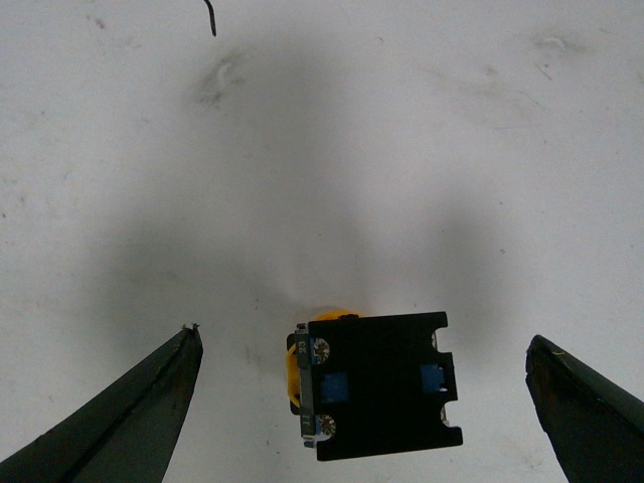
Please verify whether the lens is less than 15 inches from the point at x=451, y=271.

yes

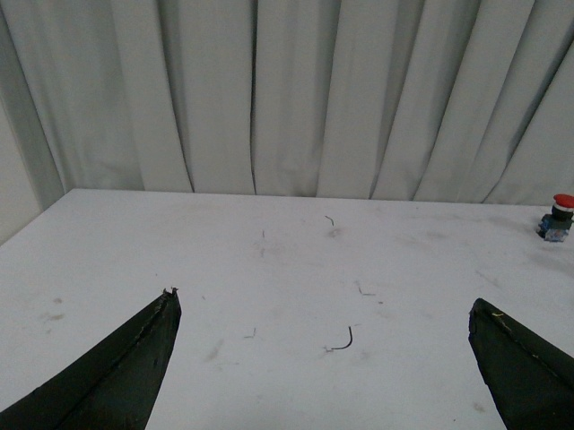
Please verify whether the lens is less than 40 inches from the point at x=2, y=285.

yes

